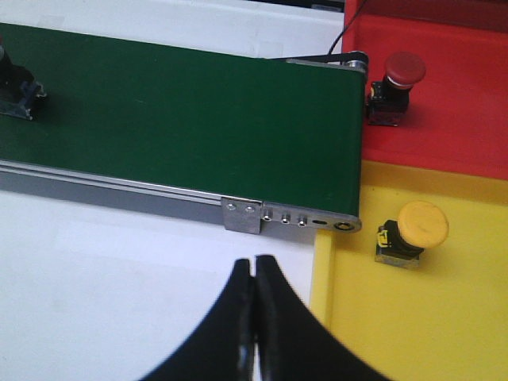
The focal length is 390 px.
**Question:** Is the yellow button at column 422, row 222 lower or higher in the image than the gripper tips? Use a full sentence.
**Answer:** In the image, the yellow button at column 422, row 222 appears higher than the gripper tips.

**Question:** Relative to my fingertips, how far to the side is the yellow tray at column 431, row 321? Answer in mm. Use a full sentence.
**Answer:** The horizontal offset in the image from the tool tip to the yellow tray at column 431, row 321 is 149 millimetres to the right.

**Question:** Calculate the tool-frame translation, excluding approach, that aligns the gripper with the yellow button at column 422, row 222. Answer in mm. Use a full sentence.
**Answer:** The in-plane displacement from the gripper axis to the yellow button at column 422, row 222 amounts to 125 millimetres to the right and 63 millimetres down.

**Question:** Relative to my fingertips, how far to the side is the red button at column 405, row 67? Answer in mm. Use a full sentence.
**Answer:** The horizontal offset in the image from the tool tip to the red button at column 405, row 67 is 138 millimetres to the right.

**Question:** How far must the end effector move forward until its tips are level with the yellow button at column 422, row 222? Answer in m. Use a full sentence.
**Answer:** Along the tool axis, the yellow button at column 422, row 222 sits beyond the tool tip by 0.171 metres.

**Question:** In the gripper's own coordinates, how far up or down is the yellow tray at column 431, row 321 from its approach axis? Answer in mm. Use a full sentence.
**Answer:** The up/down offset of the yellow tray at column 431, row 321 from the tool axis, in gripper coordinates, is 159 millimetres down.

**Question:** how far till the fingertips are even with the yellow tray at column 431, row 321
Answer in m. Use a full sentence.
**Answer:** Along the gripper's pointing direction, the yellow tray at column 431, row 321 lies ahead of the fingertips by 0.175 metres.

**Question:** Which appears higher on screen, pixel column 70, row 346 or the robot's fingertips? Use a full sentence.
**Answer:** The robot's fingertips are higher in the image.

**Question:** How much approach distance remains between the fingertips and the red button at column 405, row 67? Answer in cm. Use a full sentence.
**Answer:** The red button at column 405, row 67 lies ahead of the gripper tips, along the gripper axis, by 28.3 centimetres.

